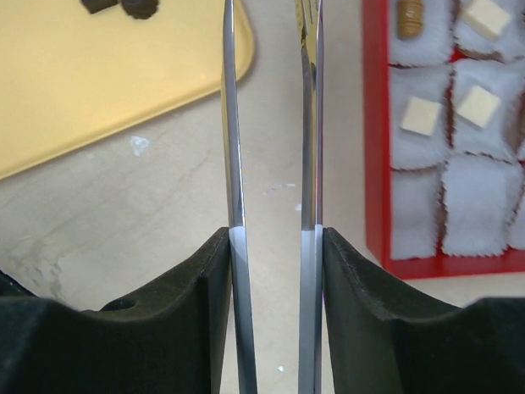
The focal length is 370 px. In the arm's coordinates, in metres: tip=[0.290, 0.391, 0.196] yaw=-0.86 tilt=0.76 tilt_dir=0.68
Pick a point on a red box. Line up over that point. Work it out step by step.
Red box: at (378, 113)
Spot straight below the gripper: (274, 186)
Offset right in the picture: about 0.077 m
Offset up in the picture: about 0.059 m
Picture right, in the arm's axes = (cos(yaw), sin(yaw)) = (cos(-0.86), sin(-0.86)) = (0.652, -0.758)
Picture up, in the arm's axes = (-sin(yaw), cos(yaw)) = (0.758, 0.652)
Move = offset right * picture right + offset up * picture up = 0.077 * (0.652, -0.758) + 0.059 * (0.758, 0.652) = (0.095, -0.020) m
New position = tip + move = (0.290, 0.391) + (0.095, -0.020) = (0.385, 0.371) m
Distance to move = sqrt(0.095^2 + (-0.020)^2) = 0.097 m
Lined up before moving (within 0.02 m)? 0.097 >= 0.02, so no
